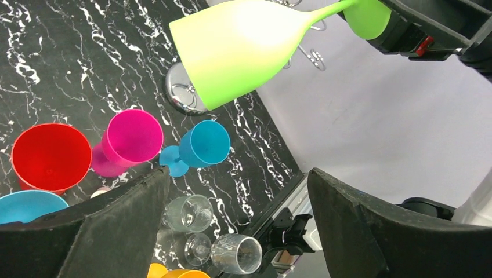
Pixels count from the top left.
A rope from the camera is just long enough to reach the pink cup at (130,145). Would it reach the blue cup at (26,205) too?
=> yes
Suppose someone exchanges the positions of the pink cup at (130,145) and the blue cup at (26,205); where would the pink cup at (130,145) sit relative to the blue cup at (26,205) in the photo, left or right?
=> left
Suppose the robot spins its wrist half a turn around the camera's viewing axis. Would the blue cup at (26,205) then appear right or left of the pink cup at (130,145)?
=> right
Looking from the bottom of the picture upward, is the blue cup at (26,205) seen earlier than the red cup at (51,153)?
=> yes
Nudging the red cup at (51,153) sideways with fingers on its left side in the camera's view: toward the gripper or away from the gripper?
=> toward the gripper
